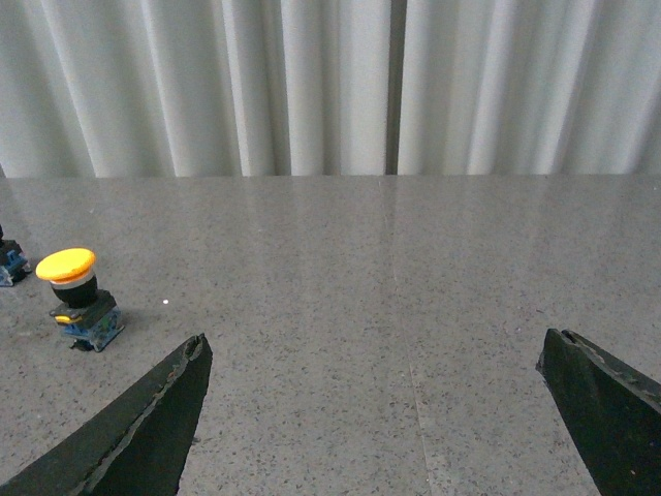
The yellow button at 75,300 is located 28.7 cm from the end effector's fingertips.
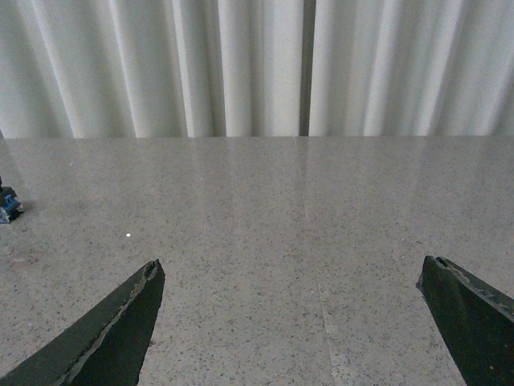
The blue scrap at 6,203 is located 44.9 cm from the end effector's fingertips.
